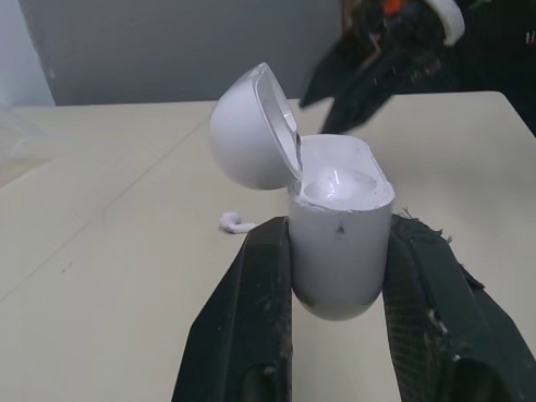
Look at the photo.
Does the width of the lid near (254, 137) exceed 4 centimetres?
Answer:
No.
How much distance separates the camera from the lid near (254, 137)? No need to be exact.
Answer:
Estimated at 8 centimetres.
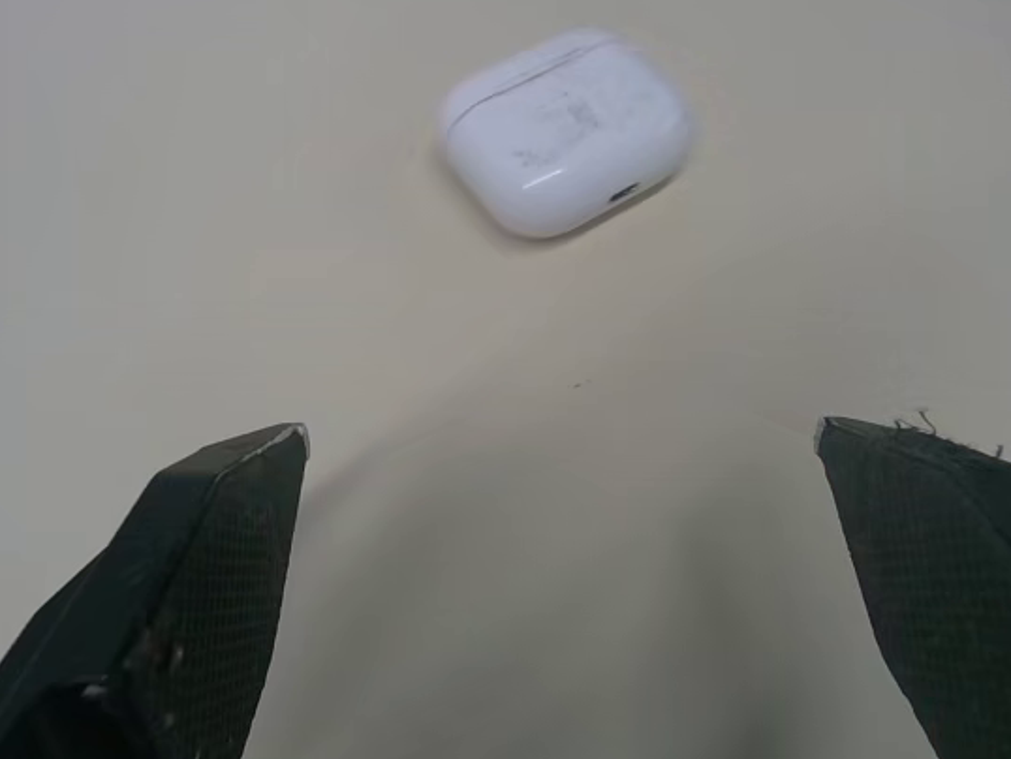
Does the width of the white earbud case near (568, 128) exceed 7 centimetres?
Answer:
No.
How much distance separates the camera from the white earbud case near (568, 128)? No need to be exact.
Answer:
Estimated at 15 centimetres.
